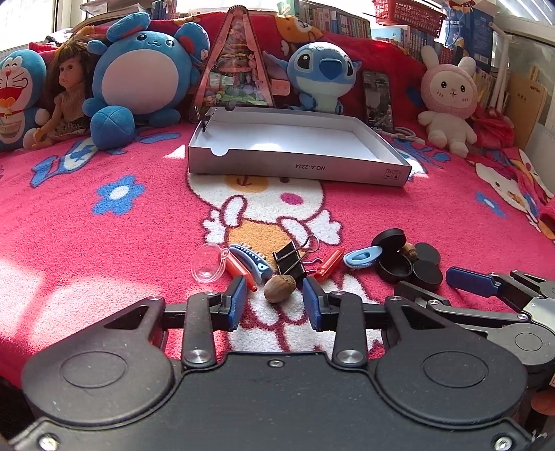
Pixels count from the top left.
* **the surface at (275, 248) z-depth (mm):** 223
* **the surface at (259, 315) depth value (mm):** 166
* **sensor-to-surface at (282, 137) distance (mm):** 438
* **the surface at (256, 73) observed depth (mm):** 459
* **the surface at (236, 228) distance to camera (mm):** 238
* **the surface at (316, 317) depth (mm):** 99
